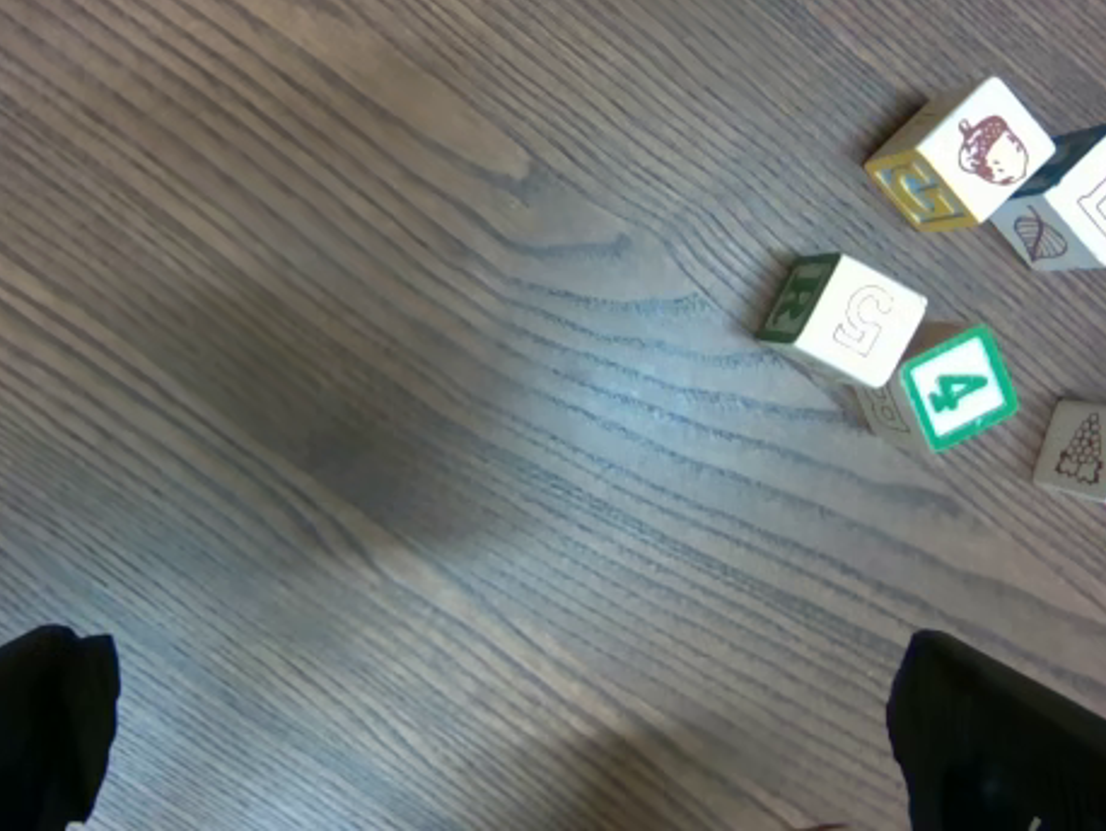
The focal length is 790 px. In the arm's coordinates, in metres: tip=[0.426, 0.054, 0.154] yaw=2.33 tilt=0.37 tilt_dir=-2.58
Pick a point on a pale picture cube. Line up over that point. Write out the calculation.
Pale picture cube: pixel (1102, 194)
Spot straight below the gripper: (431, 458)
Gap right in the image ≈ 0.192 m
Gap up in the image ≈ 0.082 m
Image right, in the arm's axes = (cos(yaw), sin(yaw)) = (cos(2.33), sin(2.33)) = (-0.688, 0.725)
Image up, in the arm's axes = (-sin(yaw), cos(yaw)) = (-0.725, -0.688)
Move = gap right * image right + gap up * image up = 0.192 * (-0.688, 0.725) + 0.082 * (-0.725, -0.688) = (-0.192, 0.083) m
Target = tip + move = (0.426, 0.054) + (-0.192, 0.083) = (0.234, 0.137) m
Length of the move = sqrt((-0.192)^2 + 0.083^2) = 0.209 m
Lined up to begin with (within 0.02 m)? 0.209 >= 0.02, so no
